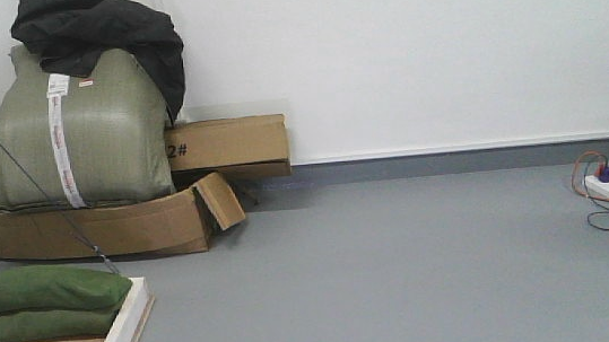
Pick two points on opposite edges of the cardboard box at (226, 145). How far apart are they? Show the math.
Physical span ≈ 23.7 cm
Edges: (224, 120), (230, 177)
Span in the image = √((230 - 224)² + (177 - 120)²) = 57 px
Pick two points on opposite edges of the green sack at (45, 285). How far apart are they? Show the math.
Physical span ≈ 13.4 cm
Edges: (45, 265), (46, 308)
Span in the image = √((46 - 45)² + (308 - 265)²) = 43 px
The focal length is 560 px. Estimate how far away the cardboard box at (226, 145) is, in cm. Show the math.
Depth = focal length × physical span / span in the image = 560 × 23.7 / 57 = 232.8 cm
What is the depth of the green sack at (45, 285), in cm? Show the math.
Depth = focal length × physical span / span in the image = 560 × 13.4 / 43 = 174.5 cm
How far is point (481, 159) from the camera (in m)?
2.42
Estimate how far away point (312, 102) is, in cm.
236.1
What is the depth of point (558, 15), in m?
2.14
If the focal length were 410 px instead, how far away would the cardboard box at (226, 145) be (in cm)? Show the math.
Depth = focal length × physical span / span in the image = 410 × 23.7 / 57 = 170.5 cm
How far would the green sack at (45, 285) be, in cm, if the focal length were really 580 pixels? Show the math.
Depth = focal length × physical span / span in the image = 580 × 13.4 / 43 = 180.7 cm
